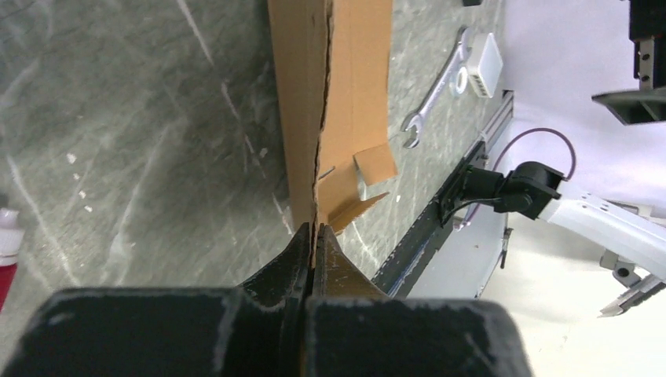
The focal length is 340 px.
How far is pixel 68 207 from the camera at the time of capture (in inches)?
7.22

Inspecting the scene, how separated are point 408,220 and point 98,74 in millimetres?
420

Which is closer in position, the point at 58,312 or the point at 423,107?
the point at 58,312

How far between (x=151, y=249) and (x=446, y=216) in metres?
0.49

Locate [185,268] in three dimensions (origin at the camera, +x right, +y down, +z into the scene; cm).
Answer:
(-10.7, 5.6, 24.6)

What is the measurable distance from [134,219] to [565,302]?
4.737 ft

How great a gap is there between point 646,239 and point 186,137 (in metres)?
0.60

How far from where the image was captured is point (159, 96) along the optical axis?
206mm

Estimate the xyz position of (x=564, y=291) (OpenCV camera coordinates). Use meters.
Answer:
(0.821, 0.358, 1.186)

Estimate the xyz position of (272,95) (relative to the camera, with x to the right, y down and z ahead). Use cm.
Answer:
(-4.7, -7.6, 26.9)

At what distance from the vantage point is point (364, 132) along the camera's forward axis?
35.0cm

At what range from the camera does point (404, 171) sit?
1.522ft

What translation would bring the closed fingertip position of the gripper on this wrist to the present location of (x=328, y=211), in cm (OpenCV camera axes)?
(0.3, 0.3, 18.1)

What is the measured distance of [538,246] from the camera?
114.0 centimetres

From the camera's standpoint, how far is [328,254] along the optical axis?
0.339 feet

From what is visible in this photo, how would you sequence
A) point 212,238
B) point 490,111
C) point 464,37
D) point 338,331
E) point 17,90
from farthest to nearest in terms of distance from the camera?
point 490,111
point 464,37
point 212,238
point 17,90
point 338,331

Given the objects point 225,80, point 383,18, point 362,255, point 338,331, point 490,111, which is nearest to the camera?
point 338,331

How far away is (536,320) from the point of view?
135.2 centimetres

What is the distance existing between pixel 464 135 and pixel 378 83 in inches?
12.84

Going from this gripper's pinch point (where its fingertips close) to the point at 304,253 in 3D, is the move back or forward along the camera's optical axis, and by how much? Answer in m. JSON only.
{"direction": "back", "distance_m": 0.044}

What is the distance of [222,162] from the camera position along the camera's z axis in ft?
0.82

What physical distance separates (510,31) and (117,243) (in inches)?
30.81

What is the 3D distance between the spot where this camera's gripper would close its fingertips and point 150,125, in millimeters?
132

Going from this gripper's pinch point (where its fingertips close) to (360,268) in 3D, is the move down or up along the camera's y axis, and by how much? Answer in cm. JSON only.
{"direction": "down", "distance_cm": 8.2}

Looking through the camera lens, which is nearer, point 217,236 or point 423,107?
point 217,236

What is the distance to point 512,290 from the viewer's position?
1335 mm
